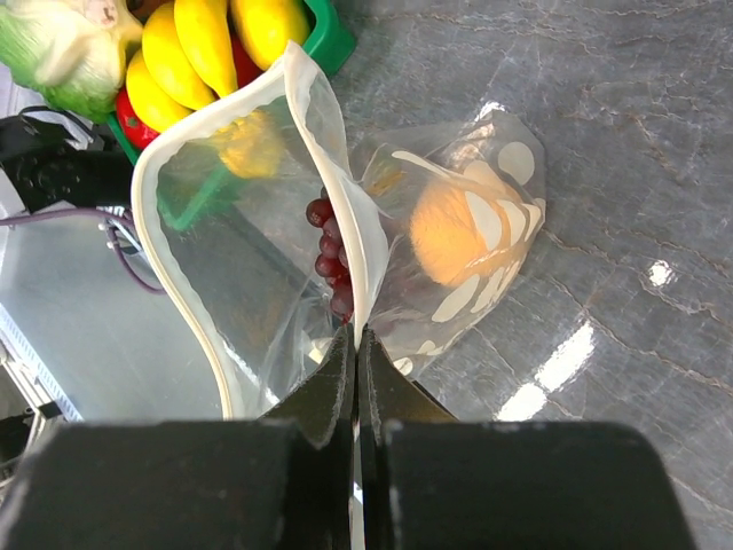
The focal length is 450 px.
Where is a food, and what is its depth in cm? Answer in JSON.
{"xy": [266, 23], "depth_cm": 31.8}
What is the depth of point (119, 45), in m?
0.34
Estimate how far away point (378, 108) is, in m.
0.37
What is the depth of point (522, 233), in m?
0.30
